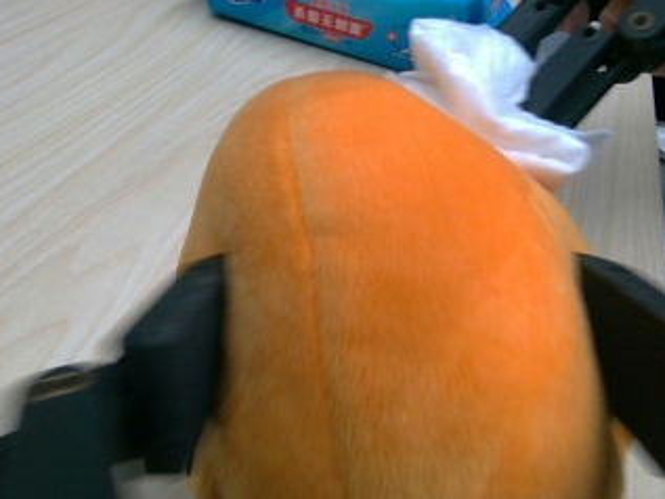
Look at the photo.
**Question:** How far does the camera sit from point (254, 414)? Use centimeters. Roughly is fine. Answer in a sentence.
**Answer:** It's roughly 7 centimetres from the lens.

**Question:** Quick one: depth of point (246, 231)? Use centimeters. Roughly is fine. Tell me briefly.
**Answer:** Around 8 centimetres.

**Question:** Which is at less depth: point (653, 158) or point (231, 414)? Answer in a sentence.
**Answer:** Point (231, 414) is the nearer one.

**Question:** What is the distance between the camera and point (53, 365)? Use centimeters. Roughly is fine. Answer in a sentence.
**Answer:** I'd estimate 17 centimetres.

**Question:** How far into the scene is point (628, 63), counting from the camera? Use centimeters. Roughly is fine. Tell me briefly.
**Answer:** Somewhere near 11 centimetres.

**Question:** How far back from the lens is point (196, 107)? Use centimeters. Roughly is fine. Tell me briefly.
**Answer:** Roughly 27 centimetres.

